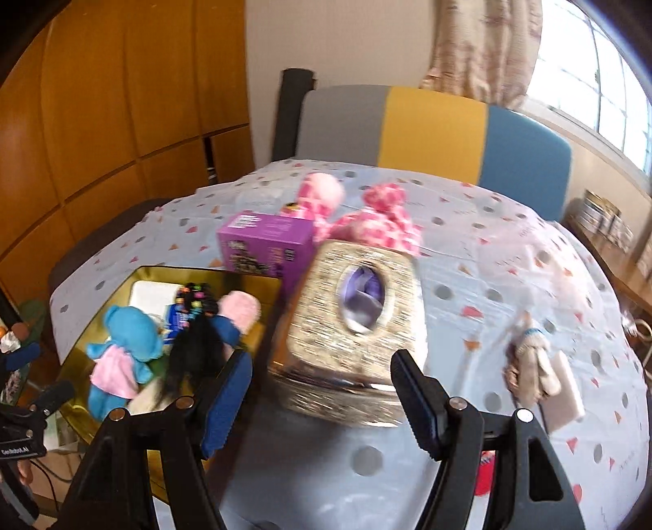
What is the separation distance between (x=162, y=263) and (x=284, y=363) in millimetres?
411

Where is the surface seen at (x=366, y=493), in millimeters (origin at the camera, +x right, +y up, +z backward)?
(42, -190, -166)

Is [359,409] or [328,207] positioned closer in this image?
[359,409]

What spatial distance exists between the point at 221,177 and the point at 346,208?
0.996 meters

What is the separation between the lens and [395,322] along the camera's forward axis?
191 millimetres

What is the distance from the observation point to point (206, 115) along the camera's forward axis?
3.199 feet

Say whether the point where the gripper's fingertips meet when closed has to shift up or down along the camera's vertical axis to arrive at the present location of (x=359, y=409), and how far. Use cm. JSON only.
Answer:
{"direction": "down", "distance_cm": 6.1}

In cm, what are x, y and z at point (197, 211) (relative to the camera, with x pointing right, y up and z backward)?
(-33.0, 19.6, -59.3)

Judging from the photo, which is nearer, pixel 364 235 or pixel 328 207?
pixel 364 235

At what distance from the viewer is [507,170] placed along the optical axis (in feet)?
2.026

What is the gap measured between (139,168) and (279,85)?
861 mm

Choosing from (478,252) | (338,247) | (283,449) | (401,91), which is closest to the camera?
(283,449)

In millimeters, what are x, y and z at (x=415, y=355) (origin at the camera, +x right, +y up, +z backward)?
(71, -52, -171)

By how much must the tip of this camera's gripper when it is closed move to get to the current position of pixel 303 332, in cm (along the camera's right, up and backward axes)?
(-1.4, 0.1, -5.4)

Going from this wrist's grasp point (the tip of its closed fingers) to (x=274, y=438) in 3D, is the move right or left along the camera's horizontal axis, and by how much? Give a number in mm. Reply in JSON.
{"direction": "left", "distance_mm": 46}

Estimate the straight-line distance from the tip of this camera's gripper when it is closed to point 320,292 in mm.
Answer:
87

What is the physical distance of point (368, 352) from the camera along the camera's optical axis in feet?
0.562

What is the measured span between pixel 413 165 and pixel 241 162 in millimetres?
1030

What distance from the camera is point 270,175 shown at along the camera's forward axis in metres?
0.768

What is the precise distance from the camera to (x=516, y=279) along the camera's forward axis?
0.350 metres

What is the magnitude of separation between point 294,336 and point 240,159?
4.777ft

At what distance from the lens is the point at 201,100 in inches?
35.42

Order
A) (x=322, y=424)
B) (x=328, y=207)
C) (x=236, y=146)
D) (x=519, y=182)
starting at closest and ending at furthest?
(x=322, y=424)
(x=328, y=207)
(x=519, y=182)
(x=236, y=146)

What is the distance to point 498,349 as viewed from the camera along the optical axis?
277 mm

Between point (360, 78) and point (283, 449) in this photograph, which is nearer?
point (283, 449)

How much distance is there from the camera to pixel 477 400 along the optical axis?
0.755ft

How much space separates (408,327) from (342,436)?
0.416ft
